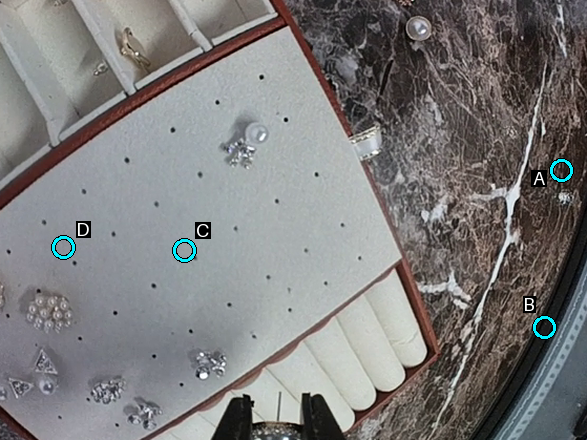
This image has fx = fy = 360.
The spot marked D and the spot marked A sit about 12 in from each other.
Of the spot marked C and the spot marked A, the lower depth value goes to the spot marked C.
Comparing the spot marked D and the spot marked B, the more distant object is the spot marked B.
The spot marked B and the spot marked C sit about 12 in from each other.
